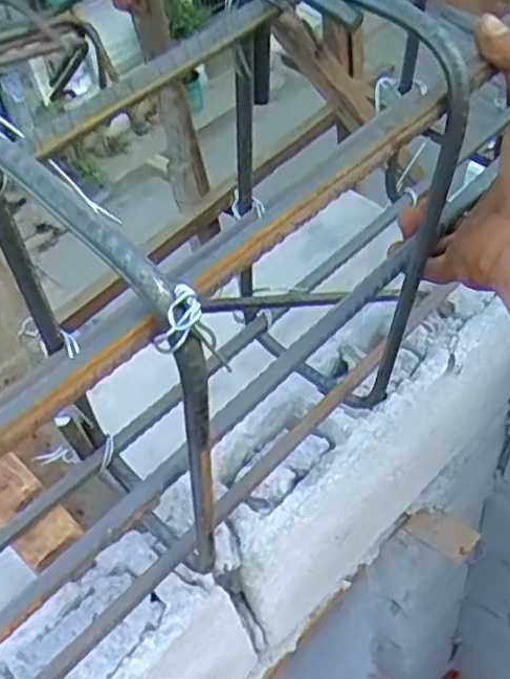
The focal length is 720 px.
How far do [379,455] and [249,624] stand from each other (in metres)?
0.181

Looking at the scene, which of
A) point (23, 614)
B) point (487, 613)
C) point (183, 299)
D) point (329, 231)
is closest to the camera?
point (183, 299)

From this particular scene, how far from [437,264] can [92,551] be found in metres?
0.245

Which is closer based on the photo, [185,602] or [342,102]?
[185,602]

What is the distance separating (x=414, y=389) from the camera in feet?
1.949

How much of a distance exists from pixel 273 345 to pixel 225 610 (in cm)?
21.0

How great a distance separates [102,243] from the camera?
25.2cm

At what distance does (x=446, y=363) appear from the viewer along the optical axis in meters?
0.602

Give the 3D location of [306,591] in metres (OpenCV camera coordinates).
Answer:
(0.047, 0.232, 0.647)

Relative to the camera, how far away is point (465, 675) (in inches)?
63.69

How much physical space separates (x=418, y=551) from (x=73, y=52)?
0.889 metres

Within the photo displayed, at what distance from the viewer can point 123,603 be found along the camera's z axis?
1.472ft

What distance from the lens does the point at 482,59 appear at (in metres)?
0.350

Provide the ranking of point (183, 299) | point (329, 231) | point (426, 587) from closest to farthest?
point (183, 299)
point (426, 587)
point (329, 231)

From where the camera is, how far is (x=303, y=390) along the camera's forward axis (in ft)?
1.947

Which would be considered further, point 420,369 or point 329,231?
point 329,231

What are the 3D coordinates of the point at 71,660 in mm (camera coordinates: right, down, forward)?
(-109, 192, 428)

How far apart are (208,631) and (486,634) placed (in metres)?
1.065

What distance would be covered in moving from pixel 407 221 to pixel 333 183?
0.150 metres

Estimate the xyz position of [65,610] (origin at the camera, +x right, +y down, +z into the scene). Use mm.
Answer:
(-132, 190, 503)

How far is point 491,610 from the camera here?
1.300 metres

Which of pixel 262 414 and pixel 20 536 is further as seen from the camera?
pixel 262 414

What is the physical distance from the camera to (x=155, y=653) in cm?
47.5
